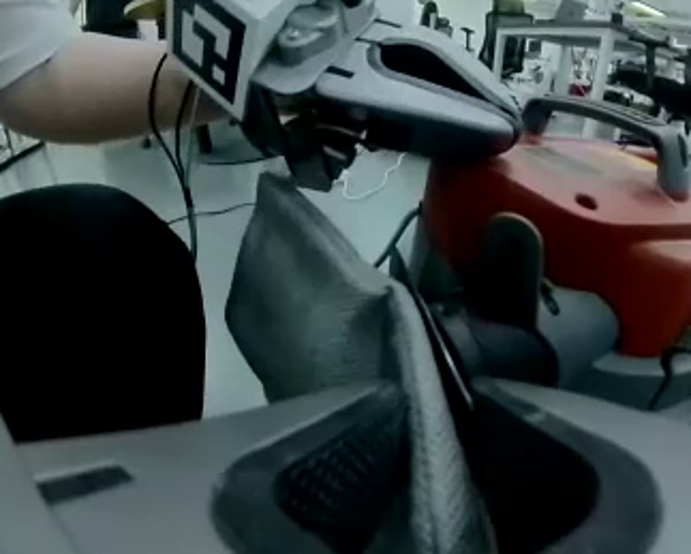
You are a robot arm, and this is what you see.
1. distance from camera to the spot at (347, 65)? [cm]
15.4 centimeters
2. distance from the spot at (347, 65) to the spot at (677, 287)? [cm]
21.3 centimeters
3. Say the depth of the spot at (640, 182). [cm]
14.0 centimeters
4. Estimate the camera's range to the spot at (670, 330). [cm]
11.8 centimeters
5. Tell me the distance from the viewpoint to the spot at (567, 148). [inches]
7.2 inches
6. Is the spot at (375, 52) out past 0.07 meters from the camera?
yes
